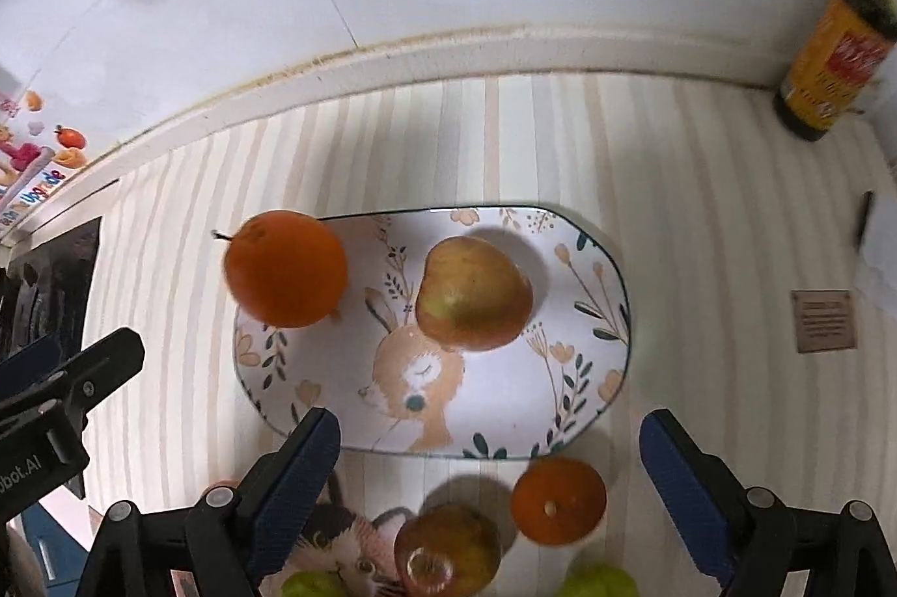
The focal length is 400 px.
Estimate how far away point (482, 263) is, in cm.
21.5
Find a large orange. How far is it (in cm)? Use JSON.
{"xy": [285, 268], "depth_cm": 21.8}
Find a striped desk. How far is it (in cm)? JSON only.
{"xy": [719, 224], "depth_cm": 26.6}
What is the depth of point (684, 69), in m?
0.291
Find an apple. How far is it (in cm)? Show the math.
Location: (472, 292)
Endpoints: (421, 283), (532, 307)
Apparent size = sqrt((532 - 421)^2 + (307 - 283)^2) = 114 px
Actual size: about 6.5 cm
Depth = focal length * actual size / apparent size = 400 * 6.5 / 114 = 22.8 cm
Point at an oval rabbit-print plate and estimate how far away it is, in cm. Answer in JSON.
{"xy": [492, 418], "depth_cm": 24.6}
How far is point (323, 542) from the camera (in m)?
0.249
